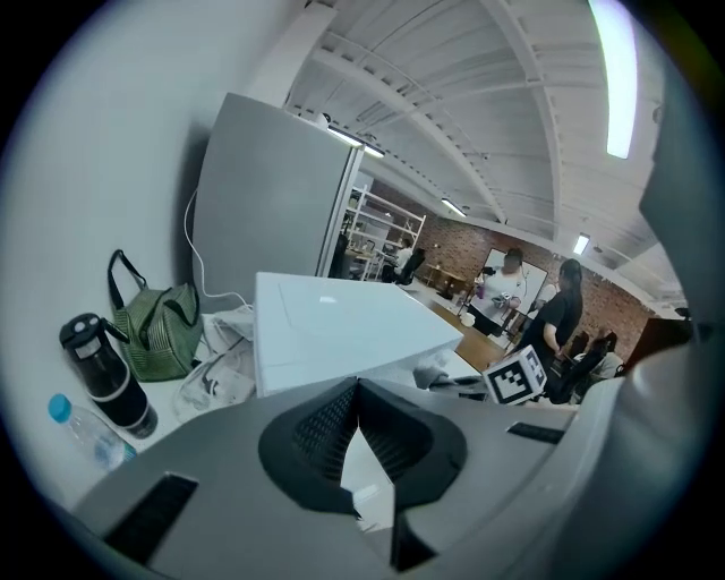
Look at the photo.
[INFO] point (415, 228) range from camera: 14.2ft
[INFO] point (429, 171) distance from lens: 10.0ft
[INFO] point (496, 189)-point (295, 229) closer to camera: point (295, 229)
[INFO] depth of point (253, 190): 1.6ft
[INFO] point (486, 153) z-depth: 5.9ft
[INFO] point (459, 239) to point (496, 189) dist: 5.7ft
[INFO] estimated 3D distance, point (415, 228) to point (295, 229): 14.0ft
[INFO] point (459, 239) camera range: 13.7ft
